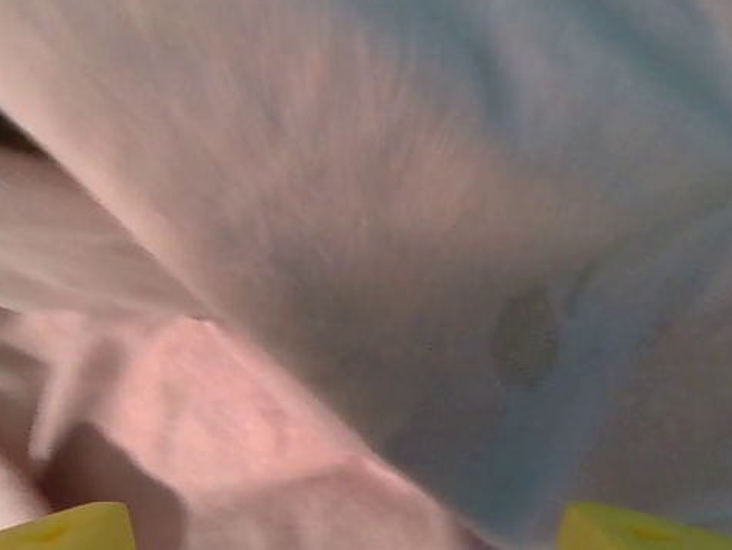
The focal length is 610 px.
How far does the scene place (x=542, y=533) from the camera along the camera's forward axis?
0.142 m

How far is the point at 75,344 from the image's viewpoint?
0.186 m

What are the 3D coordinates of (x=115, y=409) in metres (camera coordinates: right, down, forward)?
(-0.079, 0.042, 0.183)

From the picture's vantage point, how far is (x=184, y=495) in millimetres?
179

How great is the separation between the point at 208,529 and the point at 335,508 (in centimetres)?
4.0

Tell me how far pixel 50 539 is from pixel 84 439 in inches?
4.52

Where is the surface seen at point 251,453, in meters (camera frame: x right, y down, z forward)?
(-0.035, 0.054, 0.180)

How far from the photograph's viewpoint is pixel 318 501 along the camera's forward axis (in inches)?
6.80

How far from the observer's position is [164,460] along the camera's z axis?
0.595ft

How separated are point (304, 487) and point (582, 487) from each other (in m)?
0.078

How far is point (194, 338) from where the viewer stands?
7.39 inches

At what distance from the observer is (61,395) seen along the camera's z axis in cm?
17.6

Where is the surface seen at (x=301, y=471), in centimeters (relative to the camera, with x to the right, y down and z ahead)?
(-2.0, 5.9, 17.8)

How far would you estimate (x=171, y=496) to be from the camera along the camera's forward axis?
0.589ft

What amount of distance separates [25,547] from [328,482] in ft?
0.367

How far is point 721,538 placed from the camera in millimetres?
76
